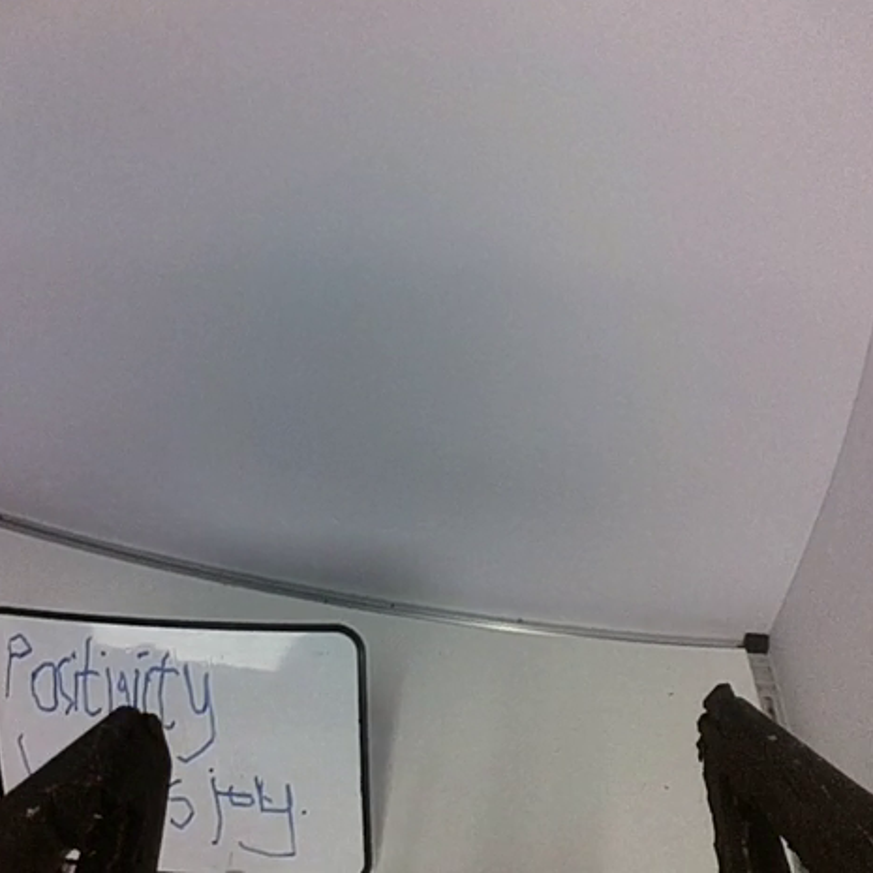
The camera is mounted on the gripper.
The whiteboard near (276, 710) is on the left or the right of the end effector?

The answer is left.

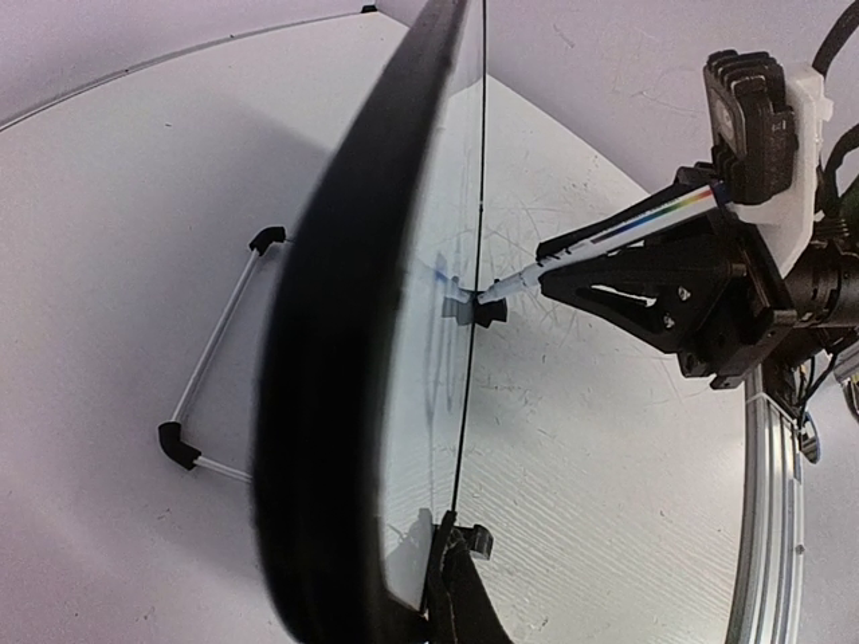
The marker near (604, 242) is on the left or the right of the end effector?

The answer is right.

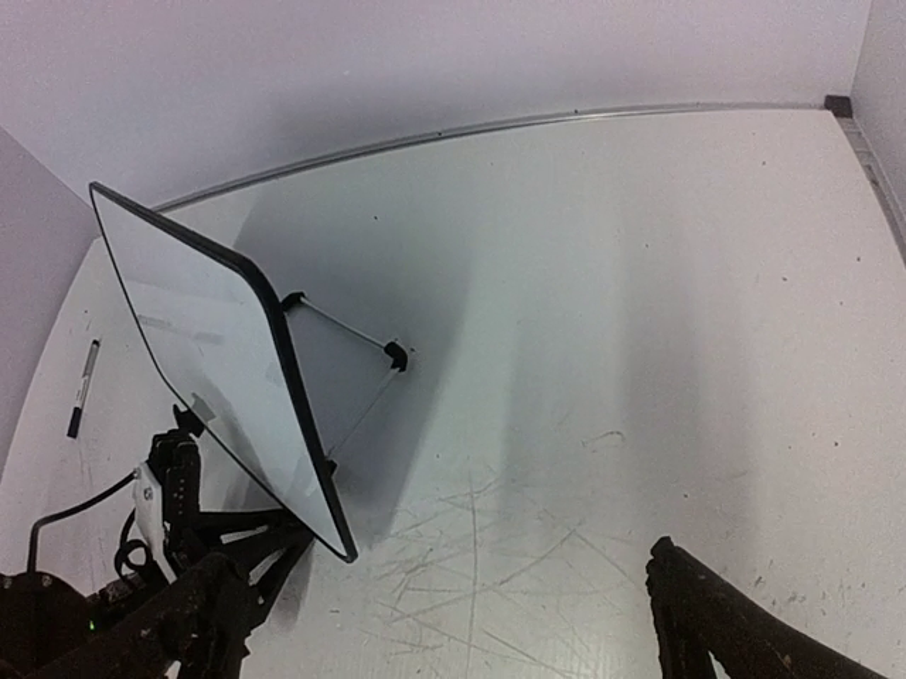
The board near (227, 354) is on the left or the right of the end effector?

The answer is left.

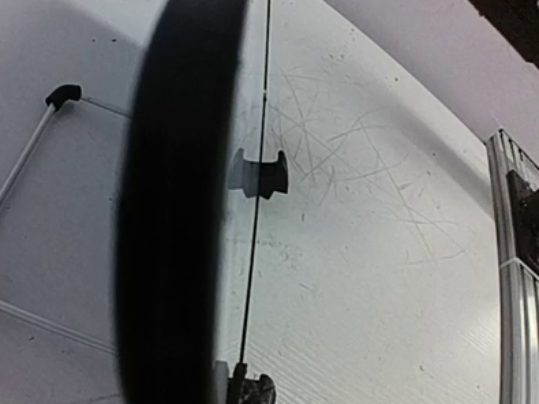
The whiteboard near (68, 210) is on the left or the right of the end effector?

The answer is left.

